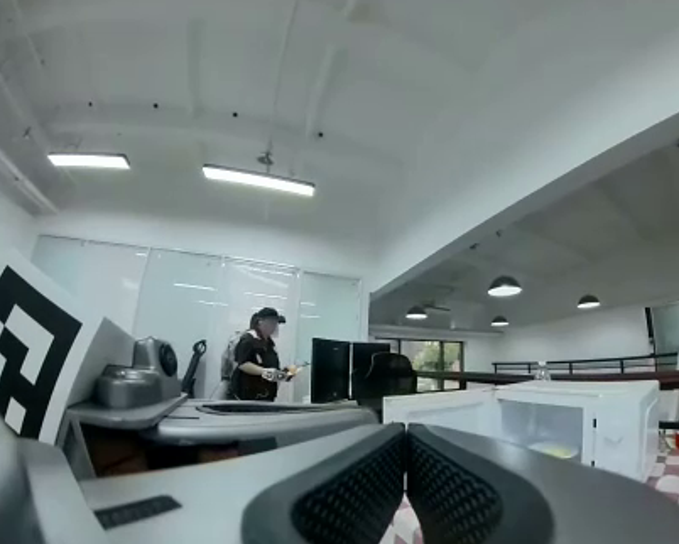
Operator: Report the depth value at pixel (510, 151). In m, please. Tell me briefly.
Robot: Roughly 1.57m from the viewpoint.
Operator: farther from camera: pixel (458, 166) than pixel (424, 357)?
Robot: no
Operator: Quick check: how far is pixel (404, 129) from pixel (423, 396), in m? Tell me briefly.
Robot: That's roughly 3.16m.
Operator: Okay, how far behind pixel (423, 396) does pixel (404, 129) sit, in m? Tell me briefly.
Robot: It's 2.32m deeper.
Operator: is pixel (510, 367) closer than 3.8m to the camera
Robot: no
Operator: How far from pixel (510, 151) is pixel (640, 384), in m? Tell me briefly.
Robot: Somewhere around 1.83m.
